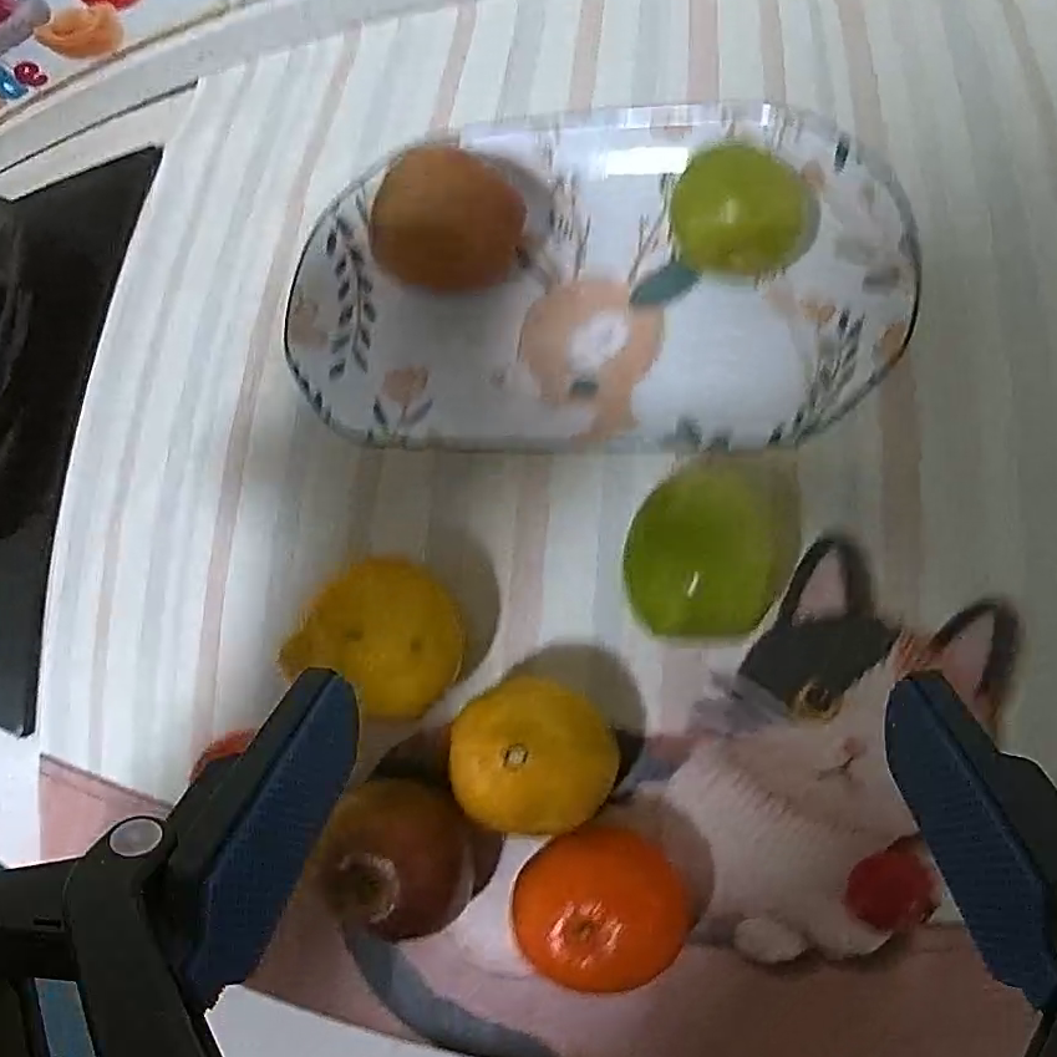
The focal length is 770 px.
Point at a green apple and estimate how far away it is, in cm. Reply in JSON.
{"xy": [738, 208], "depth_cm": 27.5}
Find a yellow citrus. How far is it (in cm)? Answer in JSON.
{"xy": [530, 753], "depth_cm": 24.1}
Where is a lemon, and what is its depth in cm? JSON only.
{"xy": [381, 638], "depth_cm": 25.4}
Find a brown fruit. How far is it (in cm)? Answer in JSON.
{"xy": [394, 859], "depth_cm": 23.5}
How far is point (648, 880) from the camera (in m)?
0.235
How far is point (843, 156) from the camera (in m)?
0.301
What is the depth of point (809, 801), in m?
0.265
